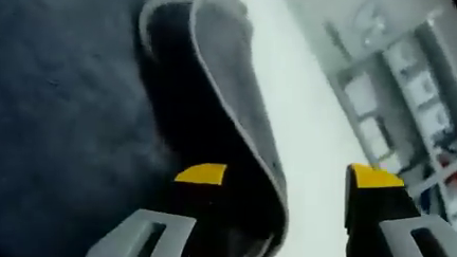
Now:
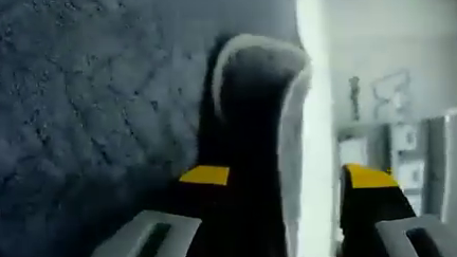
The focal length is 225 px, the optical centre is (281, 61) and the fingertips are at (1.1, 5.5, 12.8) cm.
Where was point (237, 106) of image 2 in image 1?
[173, 50]
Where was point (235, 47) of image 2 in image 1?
[152, 6]
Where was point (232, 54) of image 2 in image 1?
[151, 12]
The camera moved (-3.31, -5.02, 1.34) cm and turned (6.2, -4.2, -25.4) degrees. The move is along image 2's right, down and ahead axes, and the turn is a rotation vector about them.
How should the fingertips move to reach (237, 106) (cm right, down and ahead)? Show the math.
In image 1: (173, 50)
Lens distortion: too large to triangulate
Estimated depth ≈ 14.3 cm
Right of the camera ≈ -2.9 cm
Down from the camera ≈ 3.0 cm
Offset = (right, down, depth) - fingertips = (-2.9, 3.0, 14.3) - (1.1, 5.5, 12.8) = (-4.0, -2.5, 1.5) cm
Is that point where the fingertips would close? no
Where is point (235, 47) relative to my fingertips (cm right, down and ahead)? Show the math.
In image 1: (152, 6)
Lens distortion: too large to triangulate
Estimated depth ≈ 14.7 cm
Right of the camera = (x - centre x) * depth / focal length = (235 - 281) * 14.7 / 225 = -3.0 cm
Down from the camera = (y - centre y) * depth / focal length = (47 - 61) * 14.7 / 225 = -0.9 cm
Offset = (right, down, depth) - fingertips = (-3.0, -0.9, 14.7) - (1.1, 5.5, 12.8) = (-4.1, -6.4, 1.9) cm
Is that point where the fingertips would close? no
